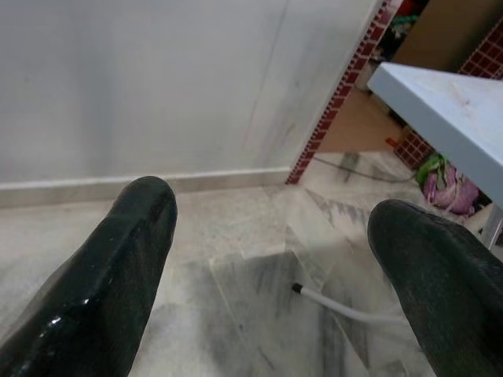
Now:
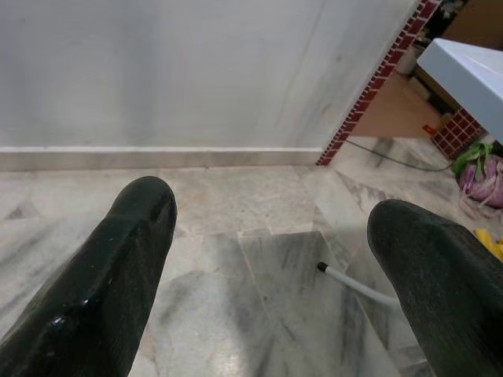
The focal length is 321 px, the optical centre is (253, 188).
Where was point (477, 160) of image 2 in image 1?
[437, 169]
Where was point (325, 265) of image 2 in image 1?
[300, 285]
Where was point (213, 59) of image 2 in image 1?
[173, 87]
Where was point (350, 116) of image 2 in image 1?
[314, 135]
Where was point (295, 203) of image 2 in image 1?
[266, 225]
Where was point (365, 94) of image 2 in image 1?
[327, 113]
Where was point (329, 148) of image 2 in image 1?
[297, 167]
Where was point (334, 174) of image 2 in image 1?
[304, 192]
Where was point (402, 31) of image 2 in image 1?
[355, 53]
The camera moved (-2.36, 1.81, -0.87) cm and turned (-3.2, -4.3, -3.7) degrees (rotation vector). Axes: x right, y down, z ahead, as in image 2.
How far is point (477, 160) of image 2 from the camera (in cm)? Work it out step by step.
Same point in image 1: (437, 169)
Lens distortion: small
Corrected for the turn = (437, 169) rotated by (3.2, 4.3, 3.7) degrees = (473, 163)
Parallax in x = 473 − 477 = -4 px, too small to triangulate
Depth ≈ 159.6 cm
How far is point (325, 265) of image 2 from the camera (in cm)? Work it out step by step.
Same point in image 1: (300, 285)
Lens distortion: small
Corrected for the turn = (300, 285) rotated by (3.2, 4.3, 3.7) degrees = (318, 270)
Parallax in x = 318 − 325 = -7 px, too small to triangulate
Depth ≈ 104.5 cm
